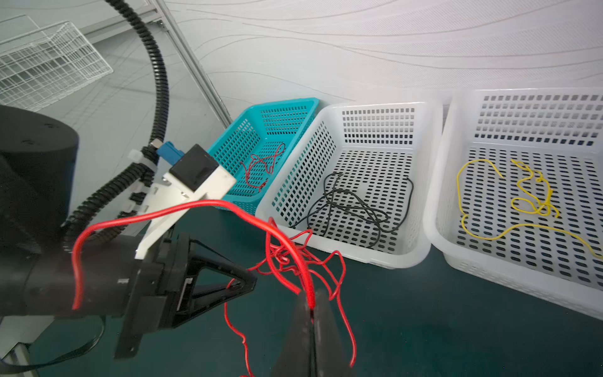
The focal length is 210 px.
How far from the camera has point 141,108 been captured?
602 millimetres

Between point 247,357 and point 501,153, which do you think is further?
point 501,153

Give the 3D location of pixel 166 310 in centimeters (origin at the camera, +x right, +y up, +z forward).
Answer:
(-11.4, -9.4, 16.5)

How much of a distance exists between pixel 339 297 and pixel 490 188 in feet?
1.024

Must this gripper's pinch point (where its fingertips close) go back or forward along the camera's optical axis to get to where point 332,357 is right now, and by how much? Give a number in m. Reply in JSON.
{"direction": "back", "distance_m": 0.034}

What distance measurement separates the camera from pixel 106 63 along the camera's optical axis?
1.331 feet

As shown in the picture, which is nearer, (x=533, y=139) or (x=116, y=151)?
(x=533, y=139)

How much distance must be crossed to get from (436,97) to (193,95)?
73.6cm

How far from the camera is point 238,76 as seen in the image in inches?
26.34

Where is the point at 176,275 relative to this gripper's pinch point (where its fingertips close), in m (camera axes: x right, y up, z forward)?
(-0.100, -0.015, 0.064)

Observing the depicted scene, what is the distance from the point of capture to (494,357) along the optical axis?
242 millimetres

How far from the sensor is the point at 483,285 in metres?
0.289

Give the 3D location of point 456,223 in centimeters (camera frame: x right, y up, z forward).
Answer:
(23.5, -6.4, 34.4)

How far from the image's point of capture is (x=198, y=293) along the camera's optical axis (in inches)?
8.19

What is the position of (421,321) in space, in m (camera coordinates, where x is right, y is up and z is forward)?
(0.146, -0.175, 0.283)

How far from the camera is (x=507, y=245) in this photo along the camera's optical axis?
305 millimetres

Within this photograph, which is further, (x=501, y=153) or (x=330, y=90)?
(x=330, y=90)

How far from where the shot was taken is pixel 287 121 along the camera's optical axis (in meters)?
0.653

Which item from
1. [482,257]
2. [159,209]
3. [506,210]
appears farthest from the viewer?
[506,210]

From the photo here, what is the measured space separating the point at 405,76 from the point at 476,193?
27.1 cm

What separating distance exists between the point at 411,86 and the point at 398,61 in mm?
60

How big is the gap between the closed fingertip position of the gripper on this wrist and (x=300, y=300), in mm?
11

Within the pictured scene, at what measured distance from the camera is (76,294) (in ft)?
0.468

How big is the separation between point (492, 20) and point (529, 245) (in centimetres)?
34.5

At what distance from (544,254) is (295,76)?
23.49 inches

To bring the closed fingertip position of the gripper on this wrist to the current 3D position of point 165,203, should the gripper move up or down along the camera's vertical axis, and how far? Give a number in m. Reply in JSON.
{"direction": "up", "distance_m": 0.034}

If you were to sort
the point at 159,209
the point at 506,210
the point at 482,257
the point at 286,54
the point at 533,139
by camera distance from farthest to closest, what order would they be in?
the point at 286,54
the point at 533,139
the point at 506,210
the point at 482,257
the point at 159,209
